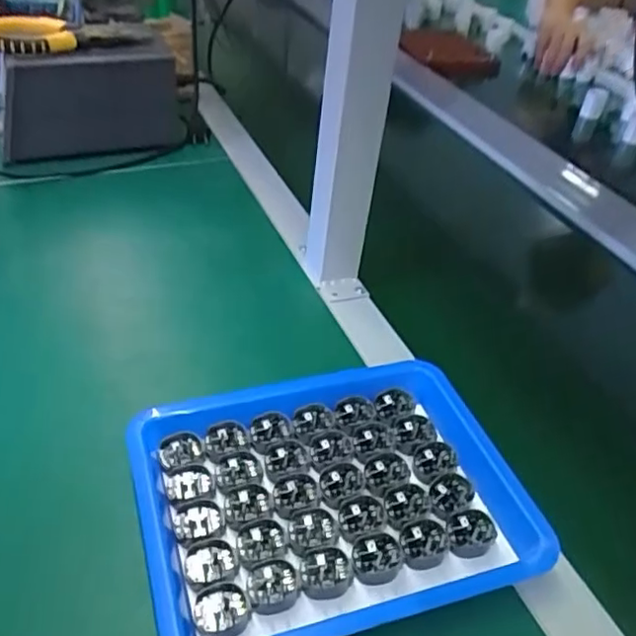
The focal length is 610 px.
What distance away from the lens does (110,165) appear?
72.4cm

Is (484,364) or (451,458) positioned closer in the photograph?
(451,458)

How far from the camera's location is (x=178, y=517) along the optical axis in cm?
34.0

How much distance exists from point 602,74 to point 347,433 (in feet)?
3.535

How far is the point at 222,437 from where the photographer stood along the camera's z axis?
386 mm

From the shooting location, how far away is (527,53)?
1.304 meters

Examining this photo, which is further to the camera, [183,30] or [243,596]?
[183,30]

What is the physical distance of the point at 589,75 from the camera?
47.23 inches

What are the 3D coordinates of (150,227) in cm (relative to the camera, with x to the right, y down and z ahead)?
(-17.0, -8.9, 63.6)

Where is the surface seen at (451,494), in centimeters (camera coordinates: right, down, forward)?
(8.1, 10.7, 36.2)

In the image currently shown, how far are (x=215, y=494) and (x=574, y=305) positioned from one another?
1556 millimetres

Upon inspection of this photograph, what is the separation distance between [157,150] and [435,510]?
1.803 feet

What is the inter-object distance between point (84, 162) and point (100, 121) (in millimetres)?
48

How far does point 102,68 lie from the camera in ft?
2.236

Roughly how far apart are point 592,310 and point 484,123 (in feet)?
2.452

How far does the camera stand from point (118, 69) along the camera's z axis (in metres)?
0.686

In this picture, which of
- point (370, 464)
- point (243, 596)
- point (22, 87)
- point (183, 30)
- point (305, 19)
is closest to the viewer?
point (243, 596)

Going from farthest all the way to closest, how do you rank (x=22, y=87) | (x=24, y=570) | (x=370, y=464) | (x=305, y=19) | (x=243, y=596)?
(x=305, y=19) → (x=22, y=87) → (x=24, y=570) → (x=370, y=464) → (x=243, y=596)

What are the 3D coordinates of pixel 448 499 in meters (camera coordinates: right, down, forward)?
(0.078, 0.110, 0.359)

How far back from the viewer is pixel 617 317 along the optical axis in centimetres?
160.7

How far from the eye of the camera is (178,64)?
2.732 ft

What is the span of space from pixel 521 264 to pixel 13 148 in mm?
1489

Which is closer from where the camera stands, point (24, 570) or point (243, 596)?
point (243, 596)
